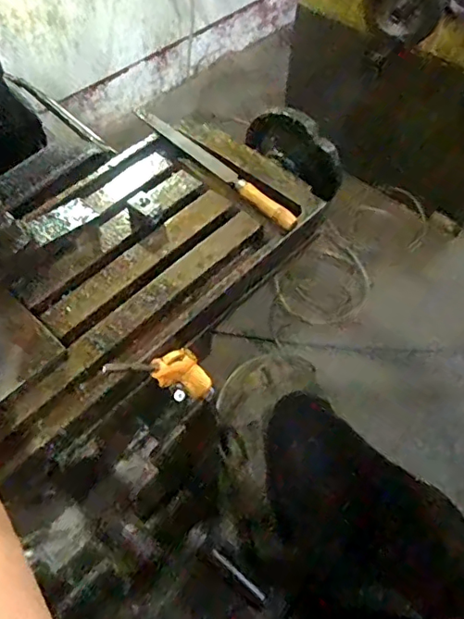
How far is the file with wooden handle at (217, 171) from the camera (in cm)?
63.9
